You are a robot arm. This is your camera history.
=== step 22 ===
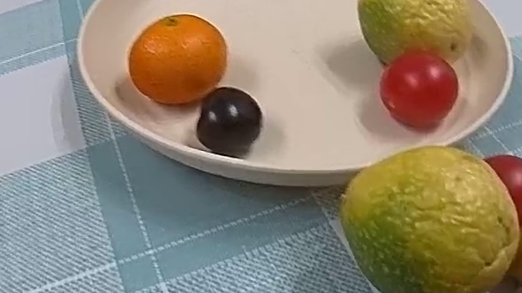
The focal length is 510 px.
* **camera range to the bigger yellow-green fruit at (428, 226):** 147 millimeters
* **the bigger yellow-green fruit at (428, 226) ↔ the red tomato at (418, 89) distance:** 93 millimeters
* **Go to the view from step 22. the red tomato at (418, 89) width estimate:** 37 millimeters
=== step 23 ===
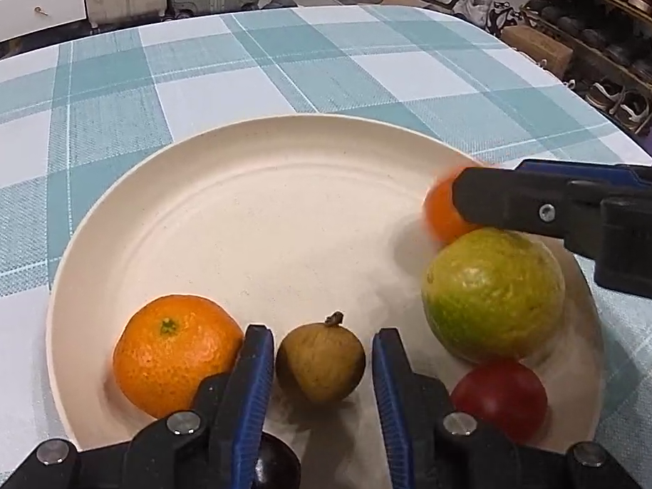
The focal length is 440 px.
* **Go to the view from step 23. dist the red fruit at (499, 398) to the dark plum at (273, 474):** 79 millimeters
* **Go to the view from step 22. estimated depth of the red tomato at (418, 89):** 220 millimeters
